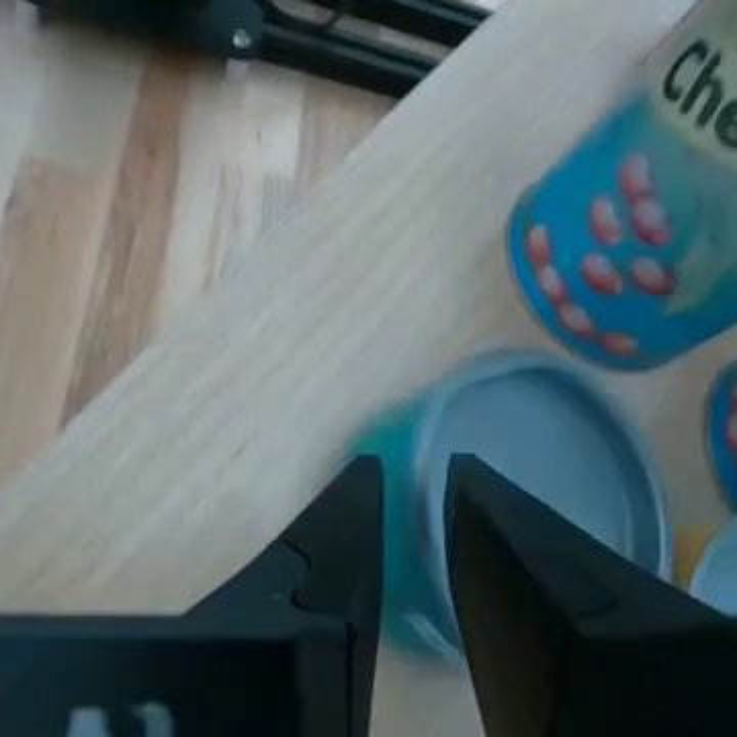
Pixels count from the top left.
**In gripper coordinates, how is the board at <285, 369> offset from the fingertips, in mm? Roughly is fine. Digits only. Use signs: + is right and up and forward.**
(-26, 6, 41)

